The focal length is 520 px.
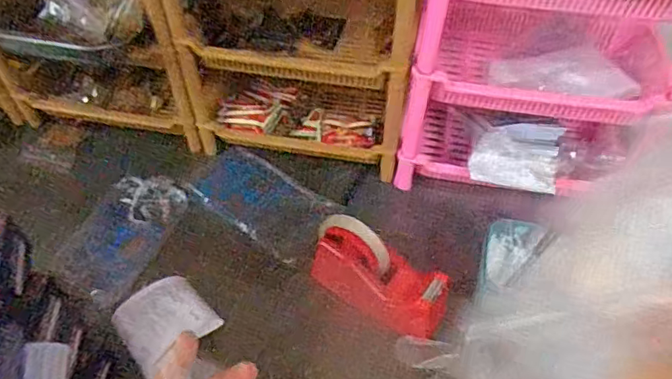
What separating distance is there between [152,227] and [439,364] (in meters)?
0.404

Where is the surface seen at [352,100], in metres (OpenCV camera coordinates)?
(0.027, -0.141, 0.821)

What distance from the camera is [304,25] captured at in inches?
28.44

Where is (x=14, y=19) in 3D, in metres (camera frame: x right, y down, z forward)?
(-0.474, -0.251, 0.769)

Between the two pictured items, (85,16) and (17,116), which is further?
(17,116)

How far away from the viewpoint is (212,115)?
0.749 m

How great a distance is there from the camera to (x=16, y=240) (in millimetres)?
457

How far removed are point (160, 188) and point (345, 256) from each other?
0.308m

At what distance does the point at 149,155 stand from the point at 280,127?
19.6 centimetres

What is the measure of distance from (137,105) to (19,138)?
180mm

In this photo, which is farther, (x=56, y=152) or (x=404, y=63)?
(x=56, y=152)

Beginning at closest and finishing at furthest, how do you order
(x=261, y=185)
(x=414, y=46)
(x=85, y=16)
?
1. (x=414, y=46)
2. (x=85, y=16)
3. (x=261, y=185)

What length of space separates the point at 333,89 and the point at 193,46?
0.775 feet

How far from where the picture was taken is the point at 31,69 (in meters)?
0.756

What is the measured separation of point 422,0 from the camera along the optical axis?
0.535m

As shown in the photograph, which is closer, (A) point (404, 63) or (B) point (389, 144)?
(A) point (404, 63)

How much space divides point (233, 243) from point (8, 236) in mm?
278

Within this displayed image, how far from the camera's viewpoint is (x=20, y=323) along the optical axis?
1.417 ft

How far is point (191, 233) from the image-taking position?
69.6cm

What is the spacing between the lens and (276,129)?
2.536ft

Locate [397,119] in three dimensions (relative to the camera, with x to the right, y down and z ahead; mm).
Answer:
(79, -91, 670)

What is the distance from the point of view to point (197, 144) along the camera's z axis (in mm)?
762

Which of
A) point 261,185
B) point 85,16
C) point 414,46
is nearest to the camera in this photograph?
point 414,46
